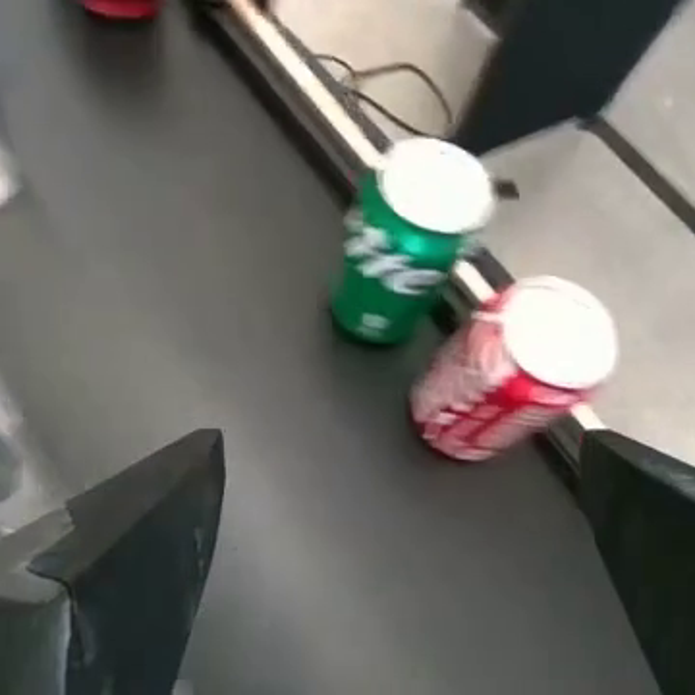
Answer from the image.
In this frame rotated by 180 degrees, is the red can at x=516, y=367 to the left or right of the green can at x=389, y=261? Left.
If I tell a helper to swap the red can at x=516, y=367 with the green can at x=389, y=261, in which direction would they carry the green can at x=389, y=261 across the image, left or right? Right.
